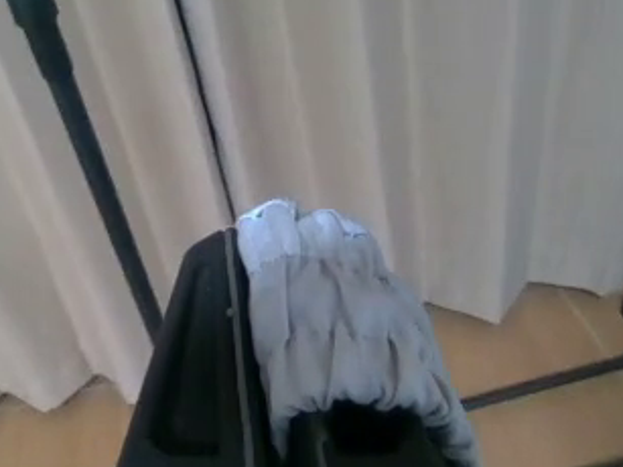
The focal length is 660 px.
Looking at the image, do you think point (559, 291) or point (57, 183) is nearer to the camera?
point (57, 183)

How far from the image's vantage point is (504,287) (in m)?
1.164

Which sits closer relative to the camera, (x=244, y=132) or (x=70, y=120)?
(x=70, y=120)

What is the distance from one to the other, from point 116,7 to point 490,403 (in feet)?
2.654

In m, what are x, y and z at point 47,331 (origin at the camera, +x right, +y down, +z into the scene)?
(-0.453, 0.167, 1.087)

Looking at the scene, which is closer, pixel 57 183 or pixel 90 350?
pixel 57 183

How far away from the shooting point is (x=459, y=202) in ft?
3.499

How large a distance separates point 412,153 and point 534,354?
16.40 inches

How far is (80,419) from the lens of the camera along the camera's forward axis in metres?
1.169

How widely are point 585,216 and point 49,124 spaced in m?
0.827

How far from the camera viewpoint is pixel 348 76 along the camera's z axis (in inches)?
34.72

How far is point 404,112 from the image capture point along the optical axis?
3.185ft

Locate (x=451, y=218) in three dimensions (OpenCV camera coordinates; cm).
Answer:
(21.0, -2.2, 109.1)

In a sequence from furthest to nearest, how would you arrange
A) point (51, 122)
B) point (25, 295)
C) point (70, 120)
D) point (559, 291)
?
point (559, 291), point (25, 295), point (51, 122), point (70, 120)

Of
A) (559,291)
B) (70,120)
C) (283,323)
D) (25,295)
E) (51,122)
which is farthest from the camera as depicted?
(559,291)

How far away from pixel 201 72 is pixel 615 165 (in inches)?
24.68

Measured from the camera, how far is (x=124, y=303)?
1.046m

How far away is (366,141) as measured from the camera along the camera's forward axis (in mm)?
940

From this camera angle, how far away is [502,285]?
1154 mm

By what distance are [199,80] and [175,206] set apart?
215 millimetres

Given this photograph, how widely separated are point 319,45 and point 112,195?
384 millimetres

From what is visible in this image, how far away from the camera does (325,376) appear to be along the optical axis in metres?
0.091

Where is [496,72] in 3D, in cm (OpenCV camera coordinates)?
(22.7, -20.3, 91.4)
